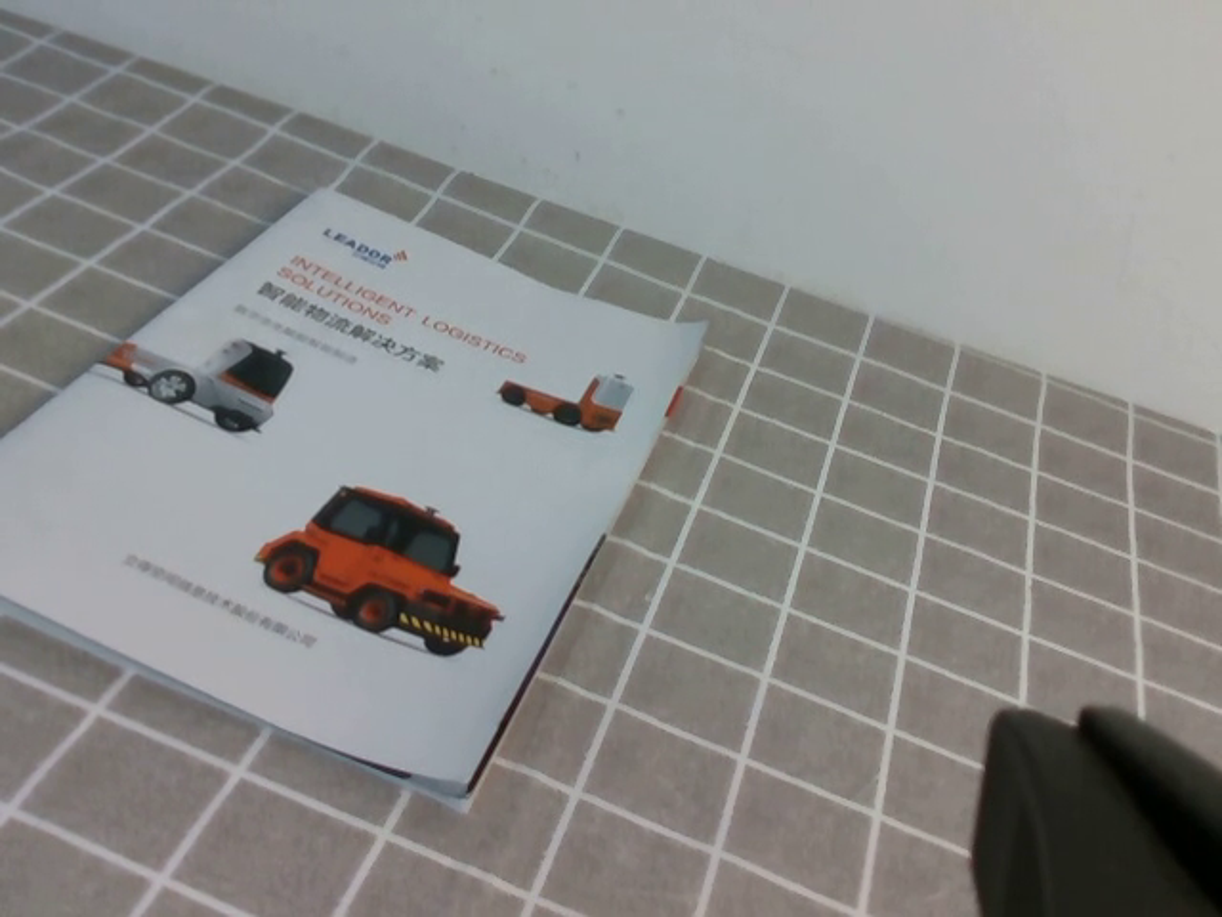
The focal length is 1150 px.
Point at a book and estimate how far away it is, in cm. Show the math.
Location: (329, 497)
Endpoints: (99, 359), (587, 567)
Size in pixels = sqrt((587 - 99)^2 + (567 - 359)^2) = 530 px
Real size: about 21.1 cm
Distance from the camera = focal length * real size / size in pixels = 1150 * 21.1 / 530 = 45.8 cm
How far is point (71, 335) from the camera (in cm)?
47.1
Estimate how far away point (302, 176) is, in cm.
60.0
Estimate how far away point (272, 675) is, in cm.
37.7
